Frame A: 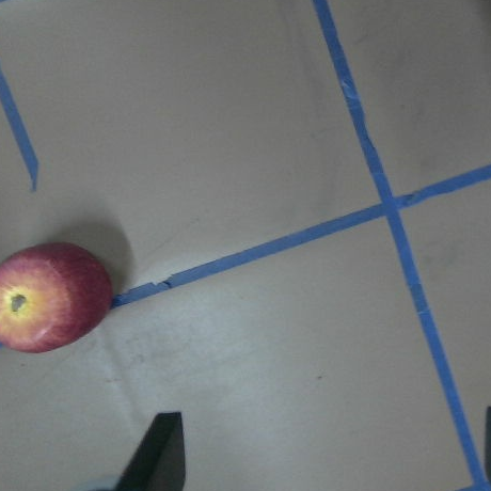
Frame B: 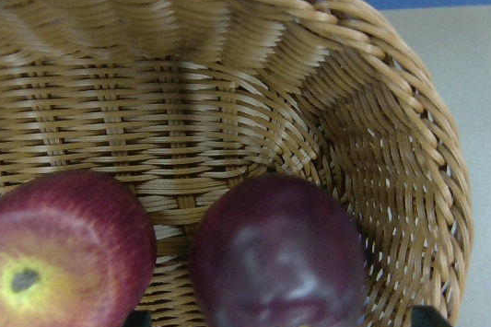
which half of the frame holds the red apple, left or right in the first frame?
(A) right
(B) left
B
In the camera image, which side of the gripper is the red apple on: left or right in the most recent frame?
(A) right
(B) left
B
